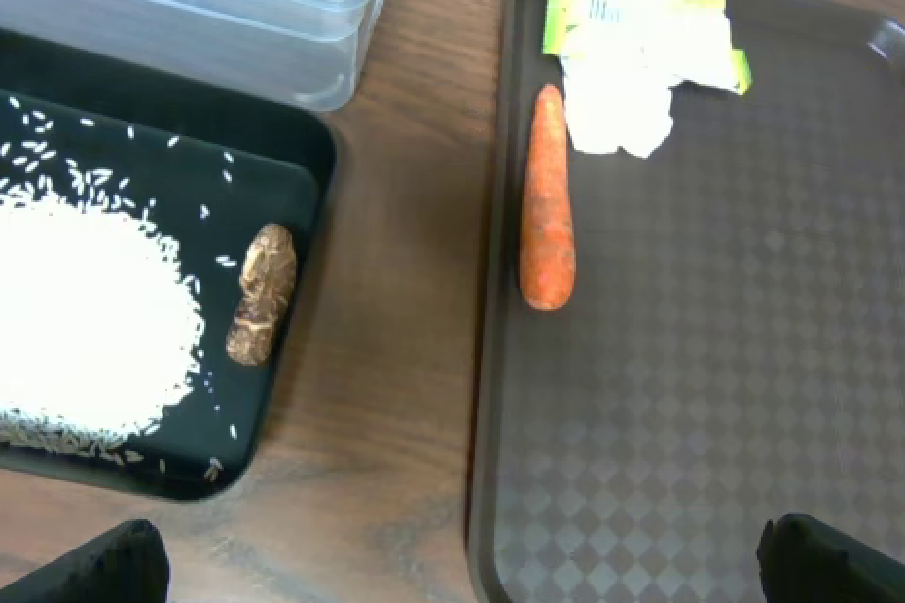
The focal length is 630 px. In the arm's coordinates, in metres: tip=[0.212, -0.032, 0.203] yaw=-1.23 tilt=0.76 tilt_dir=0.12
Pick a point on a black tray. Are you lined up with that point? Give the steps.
Black tray: pixel (748, 386)
Where the gripper would land, going straight down: (372, 523)
Gap right in the picture ≈ 0.204 m
Gap up in the picture ≈ 0.073 m
Picture right, in the arm's axes = (cos(yaw), sin(yaw)) = (cos(-1.23), sin(-1.23)) = (0.334, -0.942)
Picture up, in the arm's axes = (-sin(yaw), cos(yaw)) = (0.942, 0.334)
Move = gap right × picture right + gap up × picture up = 0.204 × (0.334, -0.942) + 0.073 × (0.942, 0.334) = (0.137, -0.168) m
New position = tip + move = (0.212, -0.032) + (0.137, -0.168) = (0.349, -0.200) m
Distance to move = √(0.137² + (-0.168)²) = 0.217 m
Lined up (within 0.02 m)? 0.217 ≥ 0.02, so no
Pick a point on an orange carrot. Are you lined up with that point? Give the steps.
Orange carrot: pixel (549, 265)
Where the gripper would land, going straight down: (372, 523)
Gap right in the picture ≈ 0.081 m
Gap up in the picture ≈ 0.124 m
Picture right, in the arm's axes = (cos(yaw), sin(yaw)) = (cos(-1.23), sin(-1.23)) = (0.334, -0.942)
Picture up, in the arm's axes = (-sin(yaw), cos(yaw)) = (0.942, 0.334)
Move = gap right × picture right + gap up × picture up = 0.081 × (0.334, -0.942) + 0.124 × (0.942, 0.334) = (0.144, -0.035) m
New position = tip + move = (0.212, -0.032) + (0.144, -0.035) = (0.356, -0.067) m
Distance to move = √(0.144² + (-0.035)²) = 0.148 m
Lined up (within 0.02 m)? 0.148 ≥ 0.02, so no
